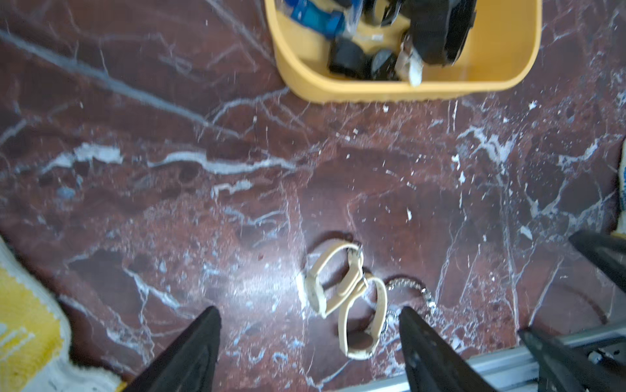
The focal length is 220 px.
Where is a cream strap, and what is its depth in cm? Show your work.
Position in the image: (322, 306)
Endpoints: (315, 262), (352, 289)
Apparent size = √((352 − 315)² + (289 − 262)²) = 46 px
Real size ≈ 4.5 cm
Distance from the camera = focal length × real size / apparent size = 220 × 4.5 / 46 = 21.5 cm
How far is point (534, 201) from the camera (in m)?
0.300
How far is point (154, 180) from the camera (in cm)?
18.7
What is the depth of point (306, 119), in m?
0.216
